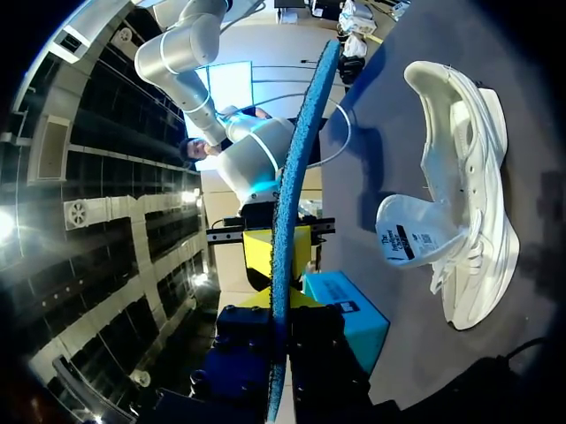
* **sensor-to-spot at pixel column 227, row 151 distance:** 32.9 centimeters
* **distance from the blue strip located at column 295, row 150 to the spot at pixel column 247, row 292:** 292.8 centimeters
* **camera range to the spot at pixel column 162, row 338:** 353.1 centimeters
* **spatial distance the spot at pixel column 298, row 110 to the spot at pixel column 227, row 151:** 197.8 centimeters
